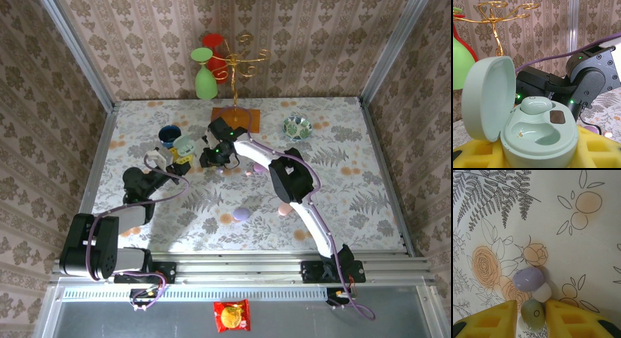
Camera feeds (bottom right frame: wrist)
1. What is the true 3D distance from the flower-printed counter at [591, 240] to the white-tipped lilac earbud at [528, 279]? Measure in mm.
As the crow flies, the flower-printed counter at [591, 240] to the white-tipped lilac earbud at [528, 279] is 42 mm.
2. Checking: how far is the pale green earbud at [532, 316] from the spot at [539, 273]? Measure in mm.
The pale green earbud at [532, 316] and the spot at [539, 273] are 28 mm apart.
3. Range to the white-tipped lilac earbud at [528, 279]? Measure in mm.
The white-tipped lilac earbud at [528, 279] sits 85 mm from the camera.
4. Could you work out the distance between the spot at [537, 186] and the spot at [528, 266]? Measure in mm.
The vector from the spot at [537, 186] to the spot at [528, 266] has a length of 53 mm.
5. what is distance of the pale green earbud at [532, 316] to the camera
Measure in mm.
The pale green earbud at [532, 316] has a depth from the camera of 87 mm.
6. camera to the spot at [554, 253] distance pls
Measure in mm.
The depth of the spot at [554, 253] is 86 mm.
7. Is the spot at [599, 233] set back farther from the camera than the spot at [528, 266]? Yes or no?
No.
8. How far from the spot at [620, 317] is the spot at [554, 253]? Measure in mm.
The spot at [554, 253] and the spot at [620, 317] are 49 mm apart.
